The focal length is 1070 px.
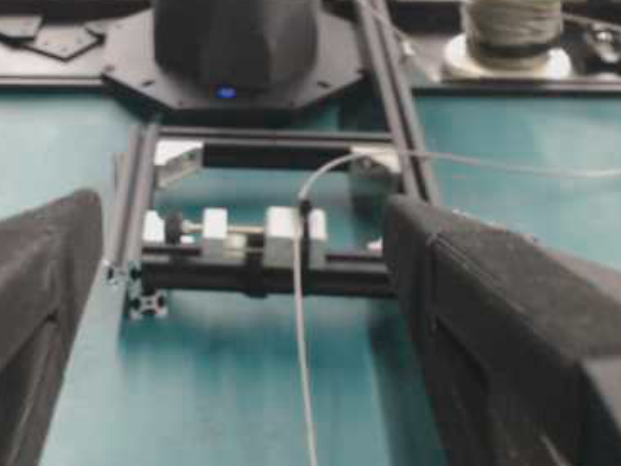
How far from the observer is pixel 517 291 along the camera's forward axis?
117 millimetres

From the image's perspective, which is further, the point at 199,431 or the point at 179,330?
the point at 179,330

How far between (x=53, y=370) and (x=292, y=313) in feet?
1.51

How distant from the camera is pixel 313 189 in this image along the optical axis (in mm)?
701

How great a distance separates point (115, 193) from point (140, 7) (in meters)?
0.29

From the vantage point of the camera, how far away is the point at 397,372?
1.852ft

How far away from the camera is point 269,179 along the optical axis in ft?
2.31

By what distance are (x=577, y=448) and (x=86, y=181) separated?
61.7 cm

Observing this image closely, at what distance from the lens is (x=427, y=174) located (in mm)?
672

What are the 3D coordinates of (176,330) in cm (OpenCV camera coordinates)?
(-7.2, 5.2, 57.8)

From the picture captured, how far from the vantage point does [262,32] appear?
75.4cm

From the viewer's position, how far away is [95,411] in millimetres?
523

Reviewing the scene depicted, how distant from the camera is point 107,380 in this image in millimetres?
542

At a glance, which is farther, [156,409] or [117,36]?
[117,36]

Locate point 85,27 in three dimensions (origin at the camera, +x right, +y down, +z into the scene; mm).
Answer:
(-189, -172, 885)

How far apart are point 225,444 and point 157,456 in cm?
3.3

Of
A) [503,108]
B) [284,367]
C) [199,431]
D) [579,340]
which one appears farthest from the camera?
[503,108]
